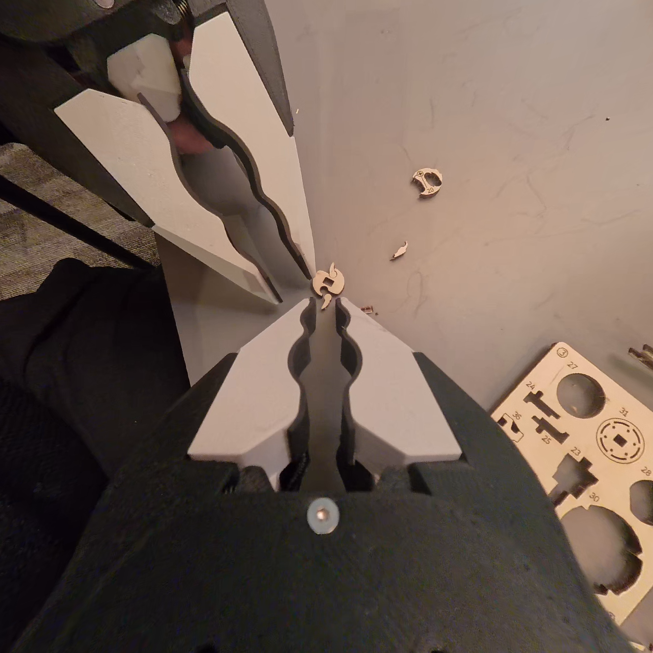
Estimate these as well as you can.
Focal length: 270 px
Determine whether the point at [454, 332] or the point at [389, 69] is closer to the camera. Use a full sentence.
Out of the point at [454, 332] and the point at [389, 69], closest to the camera is the point at [454, 332].

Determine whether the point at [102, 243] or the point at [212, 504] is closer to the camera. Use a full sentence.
Out of the point at [102, 243] and the point at [212, 504], closest to the camera is the point at [212, 504].

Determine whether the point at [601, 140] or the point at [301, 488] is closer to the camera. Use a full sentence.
Out of the point at [601, 140] and the point at [301, 488], closest to the camera is the point at [301, 488].

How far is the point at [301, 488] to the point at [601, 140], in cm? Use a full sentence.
The direct distance between the point at [301, 488] and the point at [601, 140] works out to 26.5 cm.

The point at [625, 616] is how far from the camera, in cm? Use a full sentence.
From the lens, the point at [625, 616] is about 11.7 cm away.

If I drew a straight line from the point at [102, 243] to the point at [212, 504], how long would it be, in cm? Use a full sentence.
The estimated distance from the point at [212, 504] to the point at [102, 243] is 67.1 cm.

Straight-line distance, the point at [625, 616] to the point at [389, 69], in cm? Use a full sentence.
A straight line from the point at [625, 616] to the point at [389, 69] would be 31.7 cm long.

